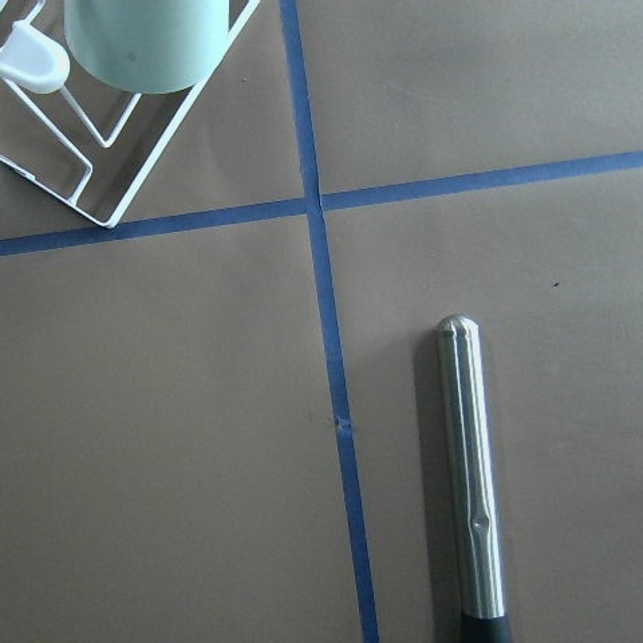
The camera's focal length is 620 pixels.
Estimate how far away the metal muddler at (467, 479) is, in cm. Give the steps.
Real span ≈ 2.2 cm
Opposite edges: (451, 481), (491, 478)
Apparent span = √((491 − 451)² + (481 − 478)²) = 40 px
Depth = focal length × real span ÷ apparent span = 620 × 2.2 ÷ 40 = 34.1 cm
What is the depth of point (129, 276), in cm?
37.5
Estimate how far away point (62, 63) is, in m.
0.216
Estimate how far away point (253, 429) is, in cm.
37.6
